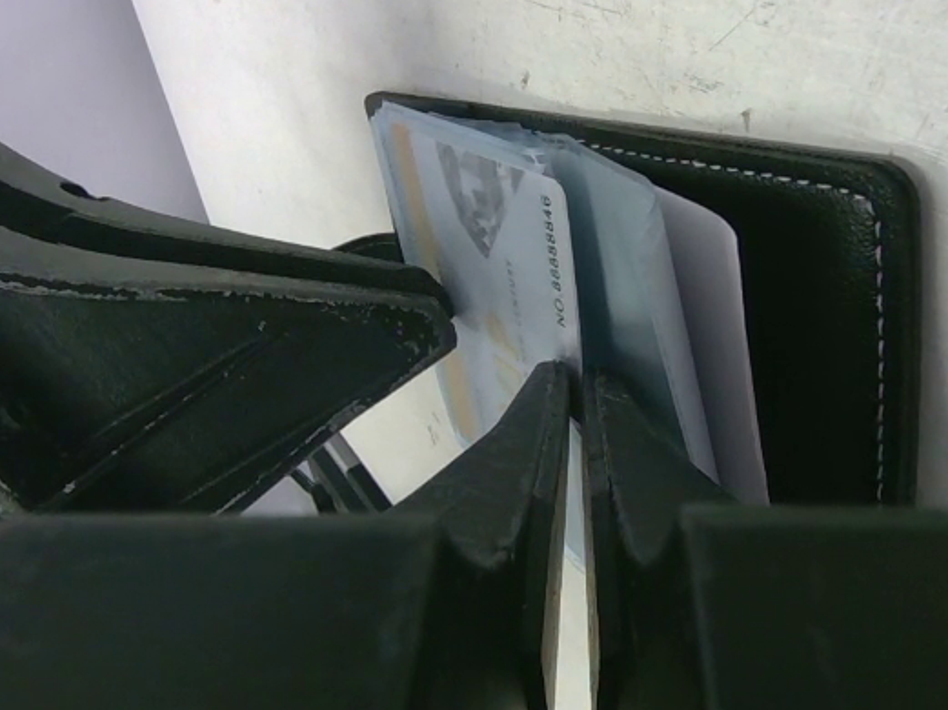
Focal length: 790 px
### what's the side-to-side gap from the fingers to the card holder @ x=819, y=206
That's 3.0 centimeters right.

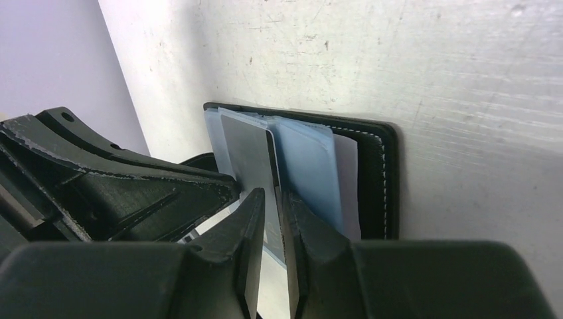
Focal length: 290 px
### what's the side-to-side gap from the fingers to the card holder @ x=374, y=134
That's 3.3 centimeters right.

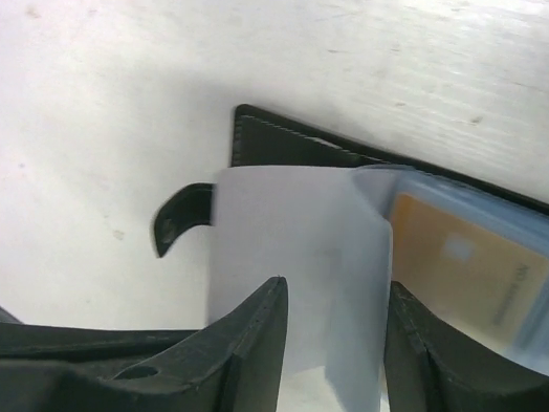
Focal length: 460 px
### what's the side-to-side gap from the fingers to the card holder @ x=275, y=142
That's 2.3 centimeters left.

